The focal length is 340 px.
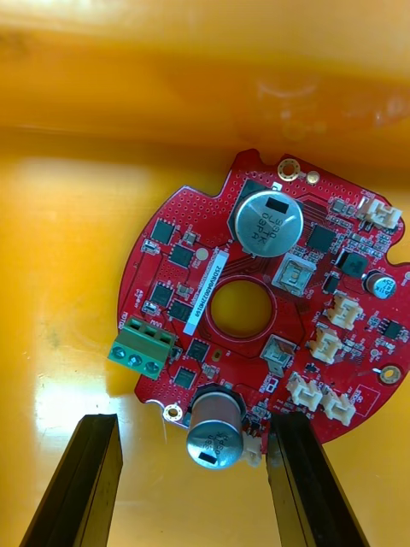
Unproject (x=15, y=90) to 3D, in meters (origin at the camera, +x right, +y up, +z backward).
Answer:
(-0.049, 0.047, -0.089)

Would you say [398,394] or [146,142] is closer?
[146,142]

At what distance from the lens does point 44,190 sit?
0.314ft

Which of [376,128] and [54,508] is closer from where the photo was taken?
[54,508]

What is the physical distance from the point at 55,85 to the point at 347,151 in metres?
0.084

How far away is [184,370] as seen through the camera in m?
0.107

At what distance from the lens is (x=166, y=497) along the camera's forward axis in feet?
0.428

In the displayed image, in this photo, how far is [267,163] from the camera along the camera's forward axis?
97 mm

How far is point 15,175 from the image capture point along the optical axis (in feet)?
0.310

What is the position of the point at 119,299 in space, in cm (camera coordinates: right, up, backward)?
(-2.4, -1.1, -10.3)

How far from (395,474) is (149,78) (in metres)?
0.171

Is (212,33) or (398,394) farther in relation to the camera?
(398,394)

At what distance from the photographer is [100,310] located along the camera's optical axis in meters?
0.107

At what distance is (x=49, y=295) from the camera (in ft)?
0.343

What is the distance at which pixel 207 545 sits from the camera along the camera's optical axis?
139 mm

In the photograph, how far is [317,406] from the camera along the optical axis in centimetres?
10.8

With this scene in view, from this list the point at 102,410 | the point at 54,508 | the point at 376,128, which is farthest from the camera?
the point at 102,410

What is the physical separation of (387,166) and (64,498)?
0.409ft

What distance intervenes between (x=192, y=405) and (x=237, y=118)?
0.295 ft

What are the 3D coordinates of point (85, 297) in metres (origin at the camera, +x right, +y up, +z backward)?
(-0.035, -0.010, -0.106)

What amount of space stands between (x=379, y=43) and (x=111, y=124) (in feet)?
0.252

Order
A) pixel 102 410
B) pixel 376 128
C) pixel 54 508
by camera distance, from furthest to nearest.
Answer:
1. pixel 102 410
2. pixel 376 128
3. pixel 54 508

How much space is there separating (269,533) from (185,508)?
1.55 inches
